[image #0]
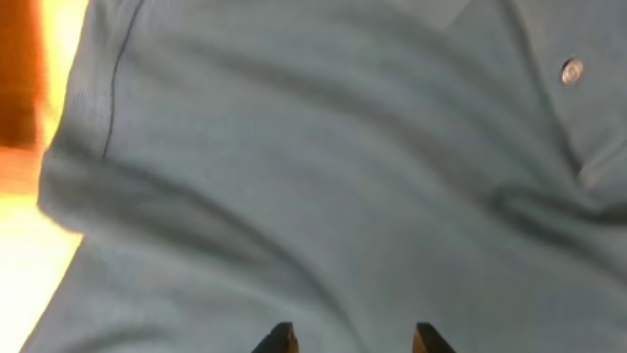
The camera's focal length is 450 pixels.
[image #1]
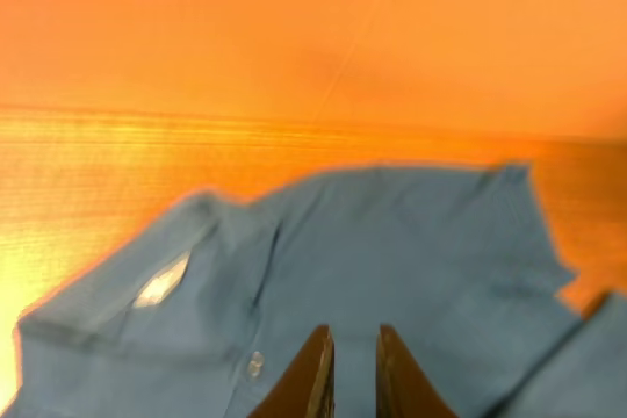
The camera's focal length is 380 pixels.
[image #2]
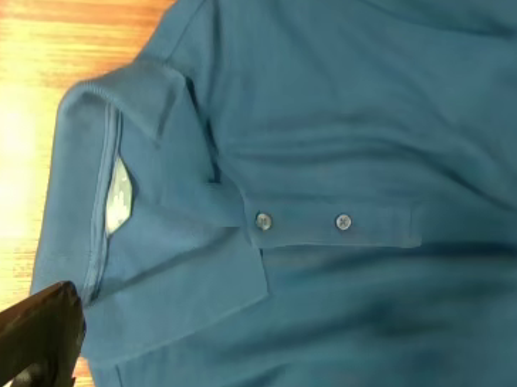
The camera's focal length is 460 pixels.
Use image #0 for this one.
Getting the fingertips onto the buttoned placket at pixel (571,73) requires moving 11.5 cm right, 2.3 cm up and 16.9 cm forward.
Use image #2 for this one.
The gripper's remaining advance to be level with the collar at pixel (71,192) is 17.8 cm.
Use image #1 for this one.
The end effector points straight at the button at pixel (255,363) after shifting 7.9 cm left and 16.3 cm down.
